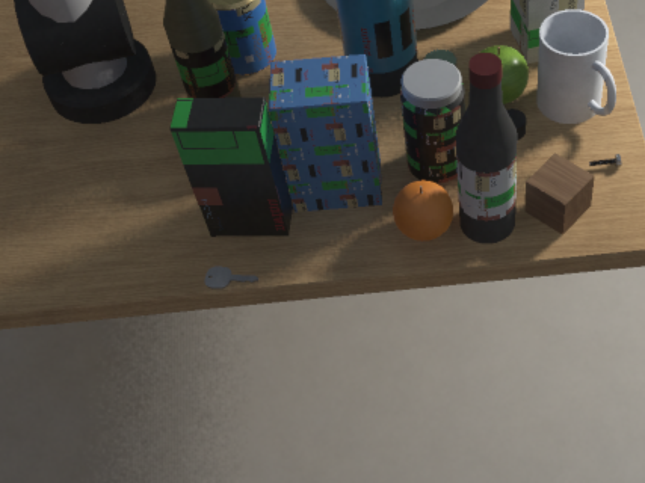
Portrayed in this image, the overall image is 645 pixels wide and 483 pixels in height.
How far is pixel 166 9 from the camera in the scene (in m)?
1.113

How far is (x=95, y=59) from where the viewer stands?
119.8 centimetres

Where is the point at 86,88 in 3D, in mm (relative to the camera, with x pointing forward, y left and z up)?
(1240, 275, 181)

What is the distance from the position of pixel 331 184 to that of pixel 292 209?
6.2 cm

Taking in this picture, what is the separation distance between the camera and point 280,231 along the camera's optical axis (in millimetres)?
1106

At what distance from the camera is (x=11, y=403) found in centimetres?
194.7

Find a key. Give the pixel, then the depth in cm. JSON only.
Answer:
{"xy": [224, 278], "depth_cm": 108.5}

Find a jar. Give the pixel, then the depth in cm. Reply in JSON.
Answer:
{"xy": [432, 118], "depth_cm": 103.8}

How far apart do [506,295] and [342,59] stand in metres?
1.004

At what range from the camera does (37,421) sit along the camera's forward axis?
1.916 meters

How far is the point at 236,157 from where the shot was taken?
3.330ft

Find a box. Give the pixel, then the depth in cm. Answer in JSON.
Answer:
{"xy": [233, 165], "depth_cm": 102.5}

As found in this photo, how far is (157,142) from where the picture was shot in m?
1.222

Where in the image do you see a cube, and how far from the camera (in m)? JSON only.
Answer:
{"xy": [559, 193], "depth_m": 1.030}

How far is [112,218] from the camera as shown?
1.160 m

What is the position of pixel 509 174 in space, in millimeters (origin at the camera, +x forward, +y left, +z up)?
(991, -184, 67)
